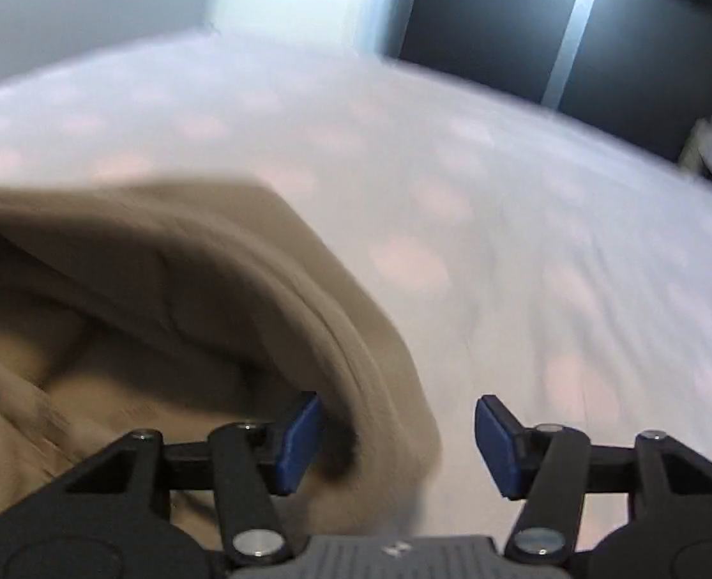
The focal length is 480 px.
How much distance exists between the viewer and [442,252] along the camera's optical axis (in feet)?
1.468

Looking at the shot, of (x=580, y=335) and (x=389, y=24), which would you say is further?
(x=389, y=24)

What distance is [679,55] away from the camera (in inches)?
58.96

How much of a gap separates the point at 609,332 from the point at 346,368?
1.160 feet

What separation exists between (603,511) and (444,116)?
0.717 meters

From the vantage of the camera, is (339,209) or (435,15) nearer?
(339,209)

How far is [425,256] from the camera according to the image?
0.436 m

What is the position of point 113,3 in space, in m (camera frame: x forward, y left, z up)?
(1.616, 1.078, 1.213)

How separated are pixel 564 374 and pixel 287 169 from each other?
1.175ft

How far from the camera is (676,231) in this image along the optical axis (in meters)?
0.638

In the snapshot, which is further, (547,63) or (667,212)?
(547,63)

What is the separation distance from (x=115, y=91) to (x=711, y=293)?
0.928 metres

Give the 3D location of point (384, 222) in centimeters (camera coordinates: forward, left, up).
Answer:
(47.0, -2.7, 6.6)

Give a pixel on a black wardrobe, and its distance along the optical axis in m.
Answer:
(599,0), 1.536 m

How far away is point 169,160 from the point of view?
49.8 cm

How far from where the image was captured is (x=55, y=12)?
1366 millimetres

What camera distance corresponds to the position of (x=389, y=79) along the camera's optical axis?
0.928 metres

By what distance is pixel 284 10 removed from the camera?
207.0 centimetres
